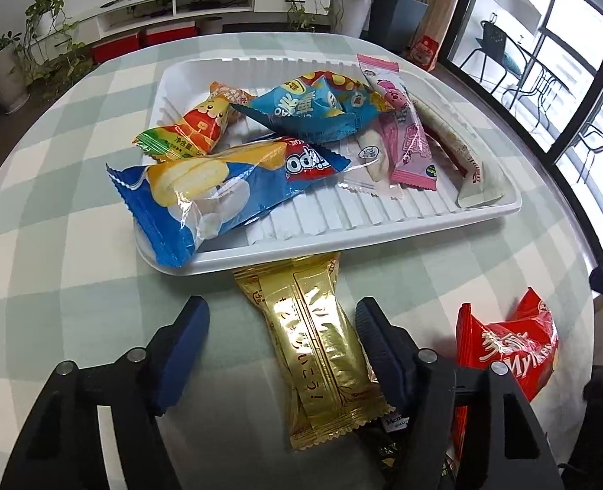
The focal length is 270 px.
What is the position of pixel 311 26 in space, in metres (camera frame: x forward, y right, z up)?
(1.360, 0.099, 1.467)

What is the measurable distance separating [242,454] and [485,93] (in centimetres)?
263.9

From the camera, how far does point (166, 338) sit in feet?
0.265

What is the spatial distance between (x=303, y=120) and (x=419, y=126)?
0.294 feet

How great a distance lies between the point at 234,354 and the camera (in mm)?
110

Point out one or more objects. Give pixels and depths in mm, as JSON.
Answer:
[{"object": "pink stick", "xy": [405, 129], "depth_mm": 172}, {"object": "big blue packet", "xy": [221, 189], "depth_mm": 104}, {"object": "pale long bar", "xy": [459, 150], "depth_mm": 177}, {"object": "light blue bag", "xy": [312, 114], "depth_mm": 144}, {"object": "dark packet", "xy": [394, 432], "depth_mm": 95}]

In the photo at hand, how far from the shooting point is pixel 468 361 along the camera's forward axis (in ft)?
0.306

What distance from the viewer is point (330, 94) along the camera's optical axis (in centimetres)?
15.0

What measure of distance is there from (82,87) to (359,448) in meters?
0.403

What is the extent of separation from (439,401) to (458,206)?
166 mm

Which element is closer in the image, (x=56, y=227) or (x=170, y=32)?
(x=56, y=227)

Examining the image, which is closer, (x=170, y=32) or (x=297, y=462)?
(x=297, y=462)

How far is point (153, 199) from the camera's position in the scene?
93mm

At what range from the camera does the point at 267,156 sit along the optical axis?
0.122 metres

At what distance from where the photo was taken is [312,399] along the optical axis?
0.314 ft

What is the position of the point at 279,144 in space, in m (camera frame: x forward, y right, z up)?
(0.132, -0.011, 0.052)

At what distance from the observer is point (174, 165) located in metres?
0.098

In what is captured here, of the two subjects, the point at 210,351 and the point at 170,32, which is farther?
the point at 170,32
